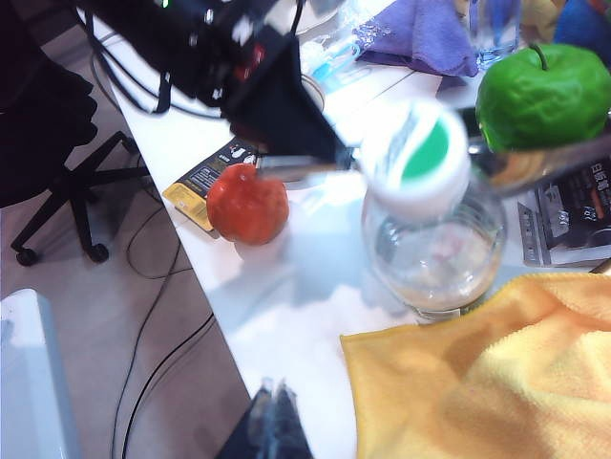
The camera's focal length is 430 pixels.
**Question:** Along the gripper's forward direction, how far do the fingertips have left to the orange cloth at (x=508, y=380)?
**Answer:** 7.9 centimeters

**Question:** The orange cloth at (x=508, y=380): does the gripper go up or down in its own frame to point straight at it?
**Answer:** Down

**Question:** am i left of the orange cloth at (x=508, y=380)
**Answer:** Yes

